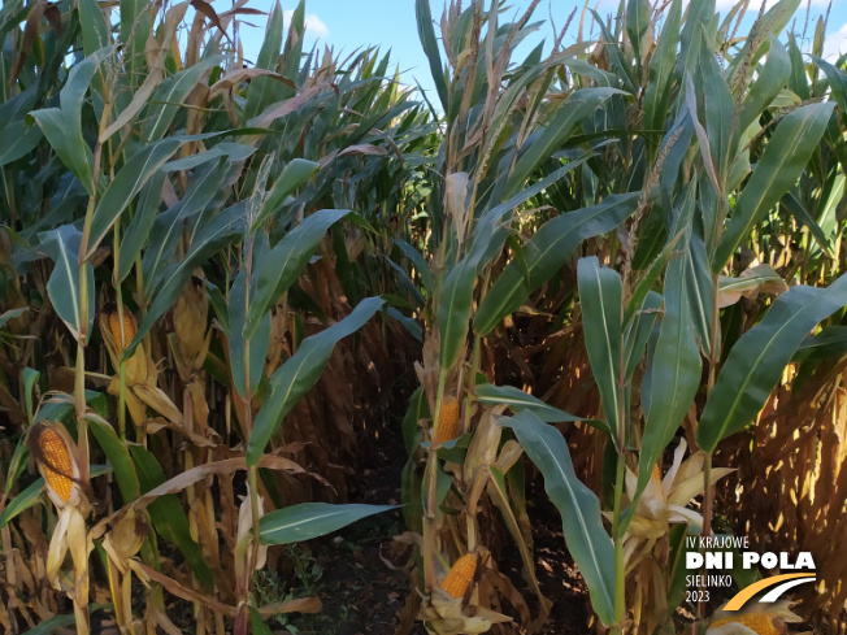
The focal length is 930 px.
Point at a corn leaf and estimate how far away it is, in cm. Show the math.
Position in the image: (670, 373)
Opposite edges: (629, 516), (683, 259)
Apparent size = sqrt((683 - 629)**2 + (516 - 259)**2) = 263 px
Actual size ~ 55.0 cm
Depth = focal length * actual size / apparent size = 930 * 55.0 / 263 = 194.5 cm
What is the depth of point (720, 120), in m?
2.07
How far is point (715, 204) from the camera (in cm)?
210.8
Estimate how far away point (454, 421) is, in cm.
229.4
